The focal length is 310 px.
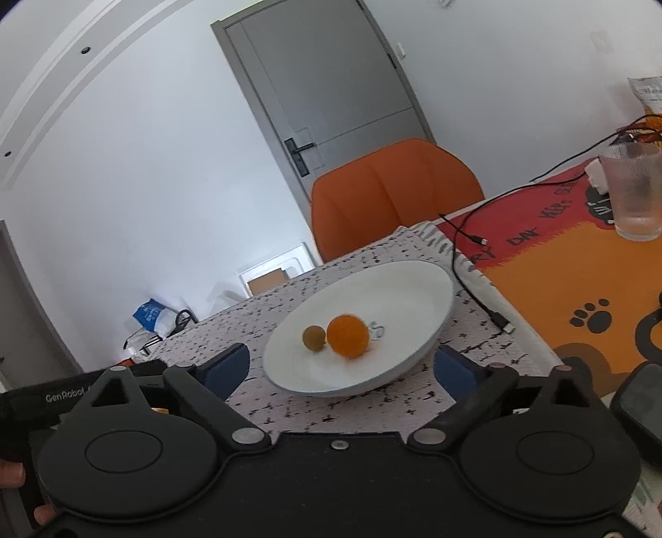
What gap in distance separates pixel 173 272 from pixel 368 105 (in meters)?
1.61

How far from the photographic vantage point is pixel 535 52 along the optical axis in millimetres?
518

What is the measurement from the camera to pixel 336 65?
1.46m

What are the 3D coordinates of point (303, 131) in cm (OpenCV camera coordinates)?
(-20.6, -79.1, 158.7)

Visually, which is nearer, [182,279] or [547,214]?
[547,214]

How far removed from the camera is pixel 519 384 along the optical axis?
7.6 cm

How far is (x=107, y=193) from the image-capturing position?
1639 millimetres

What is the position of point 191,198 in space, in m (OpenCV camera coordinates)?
(-0.907, -0.462, 1.699)

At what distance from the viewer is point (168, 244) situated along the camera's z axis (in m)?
1.79

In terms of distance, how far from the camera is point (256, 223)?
176.9 cm

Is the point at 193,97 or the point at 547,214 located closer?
the point at 547,214

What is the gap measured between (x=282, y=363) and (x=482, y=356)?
0.627ft

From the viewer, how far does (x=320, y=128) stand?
5.203 ft

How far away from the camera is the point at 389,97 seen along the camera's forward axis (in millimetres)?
1534

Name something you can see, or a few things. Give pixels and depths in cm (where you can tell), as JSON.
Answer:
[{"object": "frosted drinking glass", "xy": [633, 190]}, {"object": "brownish-green fruit", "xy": [314, 337], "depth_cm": 32.9}, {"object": "black cable", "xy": [454, 259]}, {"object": "orange chair", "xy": [393, 190], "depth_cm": 82.9}, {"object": "grey door", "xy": [331, 83], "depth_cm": 149.8}]

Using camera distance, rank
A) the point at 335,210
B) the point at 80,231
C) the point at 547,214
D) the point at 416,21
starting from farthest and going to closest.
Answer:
the point at 80,231 → the point at 416,21 → the point at 335,210 → the point at 547,214

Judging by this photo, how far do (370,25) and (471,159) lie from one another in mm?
1018

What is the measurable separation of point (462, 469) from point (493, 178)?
136.8 cm
